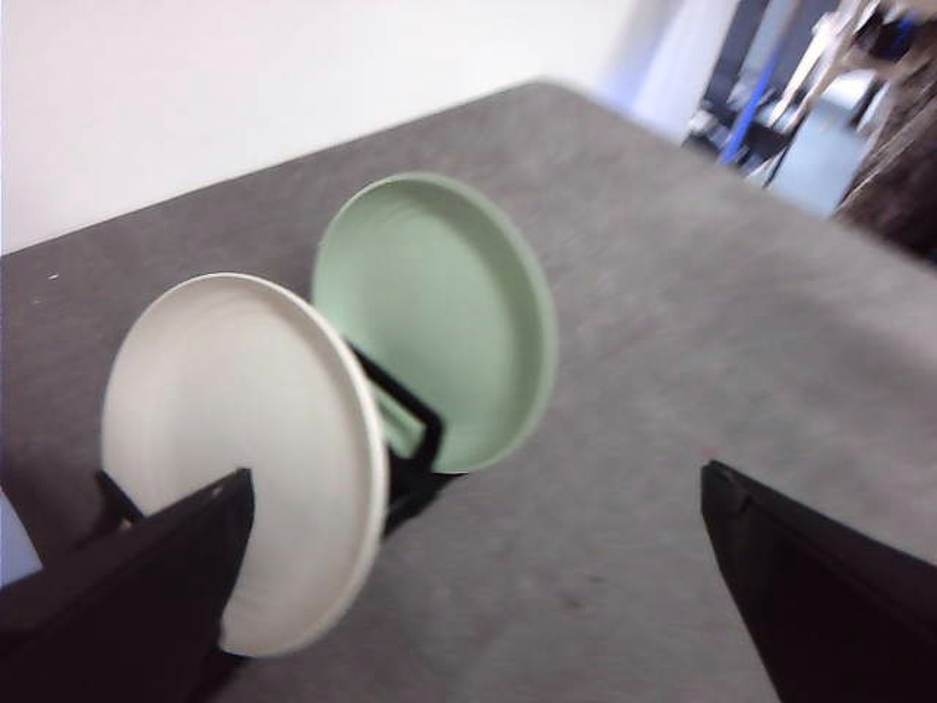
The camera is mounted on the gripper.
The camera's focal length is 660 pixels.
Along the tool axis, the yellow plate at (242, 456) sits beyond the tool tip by 230 mm.
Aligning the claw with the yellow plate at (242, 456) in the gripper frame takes 139 mm left and 122 mm down.
